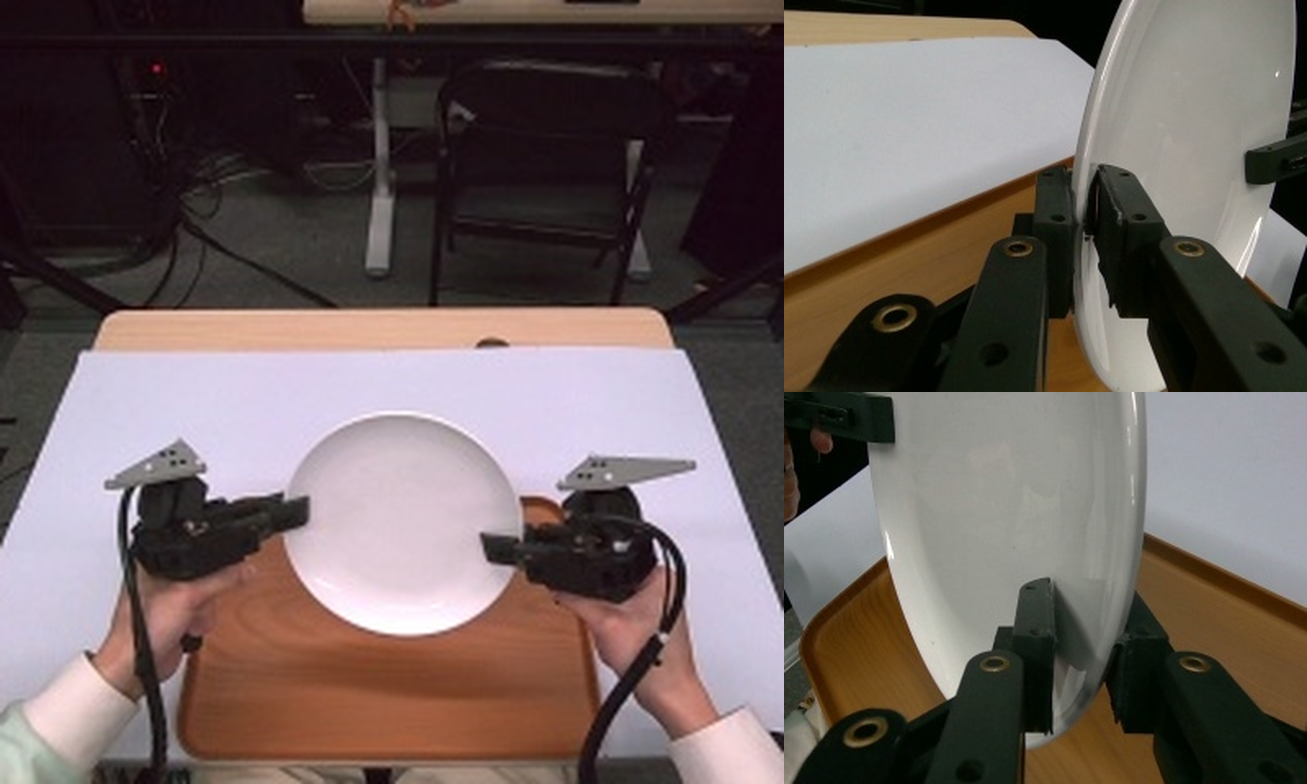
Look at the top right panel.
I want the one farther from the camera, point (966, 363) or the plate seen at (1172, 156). The plate seen at (1172, 156).
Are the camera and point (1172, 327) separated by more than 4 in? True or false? False.
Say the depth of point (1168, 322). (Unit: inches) 2.8 in.
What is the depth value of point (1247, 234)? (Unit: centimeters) 22.5 cm.
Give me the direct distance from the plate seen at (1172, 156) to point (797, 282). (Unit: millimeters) 208 mm.
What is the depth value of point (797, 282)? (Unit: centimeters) 19.5 cm.
